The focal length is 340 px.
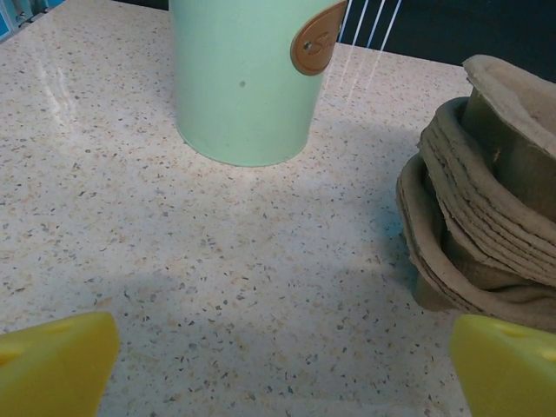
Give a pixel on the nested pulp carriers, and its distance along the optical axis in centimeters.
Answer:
(486, 200), 12.7 centimeters

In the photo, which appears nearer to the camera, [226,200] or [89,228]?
[89,228]

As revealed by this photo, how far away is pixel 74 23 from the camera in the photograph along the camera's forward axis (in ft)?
1.128

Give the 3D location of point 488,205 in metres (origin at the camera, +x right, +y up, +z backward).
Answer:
(0.080, 0.001, -0.127)

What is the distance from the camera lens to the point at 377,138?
291 mm

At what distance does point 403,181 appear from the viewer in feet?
0.568

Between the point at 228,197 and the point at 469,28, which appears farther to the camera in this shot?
the point at 469,28

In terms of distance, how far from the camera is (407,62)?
412mm

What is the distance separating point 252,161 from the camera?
237 millimetres

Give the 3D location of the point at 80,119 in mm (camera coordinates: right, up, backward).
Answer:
(-145, 65, -247)

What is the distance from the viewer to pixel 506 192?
12.3 centimetres

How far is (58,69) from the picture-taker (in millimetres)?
284

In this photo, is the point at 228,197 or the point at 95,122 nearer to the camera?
the point at 228,197

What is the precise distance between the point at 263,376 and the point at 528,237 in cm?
12.0

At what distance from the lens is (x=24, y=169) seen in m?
0.207

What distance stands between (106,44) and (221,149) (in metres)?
0.198

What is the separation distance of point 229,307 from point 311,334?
0.043 meters

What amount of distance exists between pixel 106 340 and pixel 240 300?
0.089m
